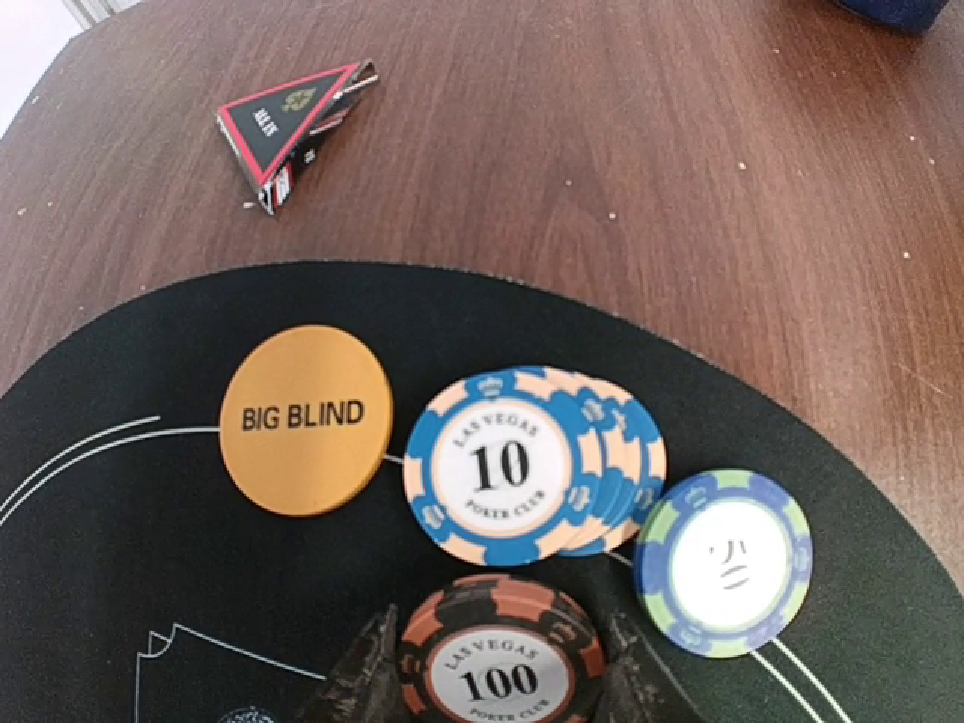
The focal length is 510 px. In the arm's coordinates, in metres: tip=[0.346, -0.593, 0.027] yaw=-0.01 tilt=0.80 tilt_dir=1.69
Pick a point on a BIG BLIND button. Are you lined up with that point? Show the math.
BIG BLIND button: pixel (306, 420)
Spot straight below the gripper: (501, 639)
Offset right in the image: about -0.048 m
Offset up in the image: about 0.048 m
Image right, in the arm's axes = (cos(yaw), sin(yaw)) = (cos(-0.01), sin(-0.01)) = (1.000, -0.010)
Image up, in the arm's axes = (-sin(yaw), cos(yaw)) = (0.010, 1.000)
Move = offset right * image right + offset up * image up = -0.048 * (1.000, -0.010) + 0.048 * (0.010, 1.000) = (-0.048, 0.048) m
Target = tip + move = (0.346, -0.593) + (-0.048, 0.048) = (0.298, -0.545) m
Distance to move = sqrt((-0.048)^2 + 0.048^2) = 0.068 m
Lined up (within 0.02 m)? 0.068 >= 0.02, so no
